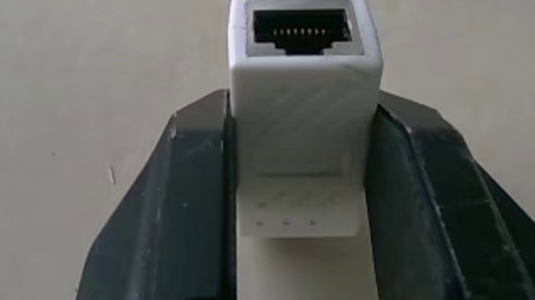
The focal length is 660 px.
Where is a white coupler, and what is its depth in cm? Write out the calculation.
Pixel: (302, 113)
Edge pixels: (233, 116), (373, 116)
Size in pixels = 373 - 233 = 140 px
Physical size ≈ 1.9 cm
Distance from the camera = focal length * physical size / size in pixels = 660 * 1.9 / 140 = 9.0 cm
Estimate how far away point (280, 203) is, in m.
0.10
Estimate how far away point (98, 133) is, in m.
0.11
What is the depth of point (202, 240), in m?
0.06
